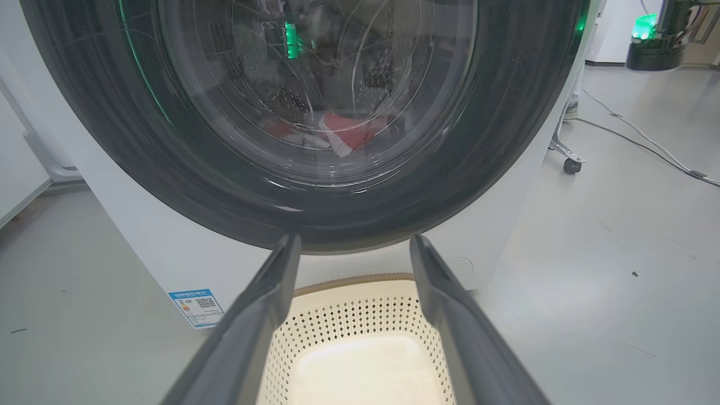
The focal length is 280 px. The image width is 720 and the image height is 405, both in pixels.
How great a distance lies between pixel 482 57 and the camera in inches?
10.17

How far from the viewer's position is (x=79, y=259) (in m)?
0.64

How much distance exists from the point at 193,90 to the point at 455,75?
0.26 m

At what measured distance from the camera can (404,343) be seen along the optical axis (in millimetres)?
458

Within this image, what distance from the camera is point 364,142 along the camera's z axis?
0.36 metres

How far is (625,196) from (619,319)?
0.52 metres

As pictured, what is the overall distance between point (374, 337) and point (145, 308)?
463mm

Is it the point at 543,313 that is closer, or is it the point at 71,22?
the point at 71,22

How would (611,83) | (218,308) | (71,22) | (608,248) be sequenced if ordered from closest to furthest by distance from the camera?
(71,22) < (218,308) < (608,248) < (611,83)

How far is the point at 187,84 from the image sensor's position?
0.25m

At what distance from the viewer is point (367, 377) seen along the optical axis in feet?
1.39

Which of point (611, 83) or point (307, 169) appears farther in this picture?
point (611, 83)

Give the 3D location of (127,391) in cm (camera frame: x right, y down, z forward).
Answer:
(-37.5, 30.8, 41.3)

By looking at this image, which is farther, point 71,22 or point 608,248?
point 608,248

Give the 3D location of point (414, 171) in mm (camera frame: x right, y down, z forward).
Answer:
(63, -33, 314)

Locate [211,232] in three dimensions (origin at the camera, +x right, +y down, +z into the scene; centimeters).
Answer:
(-18.8, 4.1, 34.0)

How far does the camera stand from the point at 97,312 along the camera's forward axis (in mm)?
526

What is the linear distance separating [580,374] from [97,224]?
116.7 cm

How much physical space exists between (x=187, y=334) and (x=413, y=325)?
40.7 cm

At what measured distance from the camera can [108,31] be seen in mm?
200

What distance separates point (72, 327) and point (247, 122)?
582 millimetres

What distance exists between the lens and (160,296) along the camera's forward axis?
0.55 m

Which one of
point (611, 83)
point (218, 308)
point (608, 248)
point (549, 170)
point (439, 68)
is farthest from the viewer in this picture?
point (611, 83)
